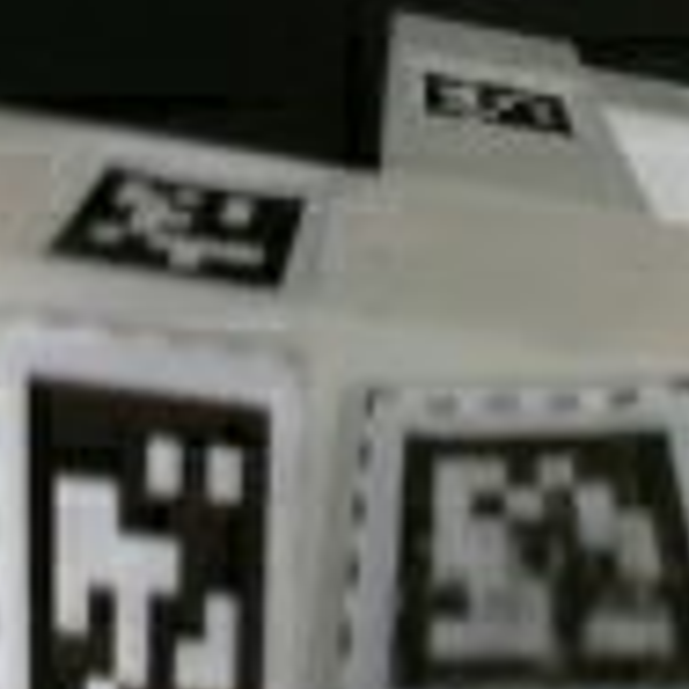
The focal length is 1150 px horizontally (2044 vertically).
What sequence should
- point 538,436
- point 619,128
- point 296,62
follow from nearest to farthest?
point 538,436 < point 619,128 < point 296,62

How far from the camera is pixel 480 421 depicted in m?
0.083

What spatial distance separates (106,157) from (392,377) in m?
0.035

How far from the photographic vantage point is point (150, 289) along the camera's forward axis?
97 millimetres

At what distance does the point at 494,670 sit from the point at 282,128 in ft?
0.433

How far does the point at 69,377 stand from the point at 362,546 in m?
0.034

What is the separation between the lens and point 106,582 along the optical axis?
3.95 inches

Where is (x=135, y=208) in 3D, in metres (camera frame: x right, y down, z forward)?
(-0.019, -0.007, 0.107)

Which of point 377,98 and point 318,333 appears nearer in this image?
point 318,333

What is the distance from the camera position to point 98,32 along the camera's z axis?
0.629 feet

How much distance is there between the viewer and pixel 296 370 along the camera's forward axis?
0.096 metres

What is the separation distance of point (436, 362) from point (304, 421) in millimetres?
11

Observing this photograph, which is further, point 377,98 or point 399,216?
point 377,98

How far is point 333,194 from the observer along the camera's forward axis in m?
0.112

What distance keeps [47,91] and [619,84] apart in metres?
0.092

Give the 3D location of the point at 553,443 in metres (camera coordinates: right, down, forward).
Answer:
(0.015, 0.004, 0.080)

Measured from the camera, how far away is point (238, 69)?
0.191m

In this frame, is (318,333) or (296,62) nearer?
(318,333)

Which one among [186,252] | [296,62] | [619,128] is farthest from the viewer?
[296,62]

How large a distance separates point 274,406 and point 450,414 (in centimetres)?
1.8

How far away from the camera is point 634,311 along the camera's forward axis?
0.093 meters

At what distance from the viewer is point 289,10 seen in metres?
0.189

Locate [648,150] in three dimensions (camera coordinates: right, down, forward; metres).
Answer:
(0.040, -0.014, 0.150)
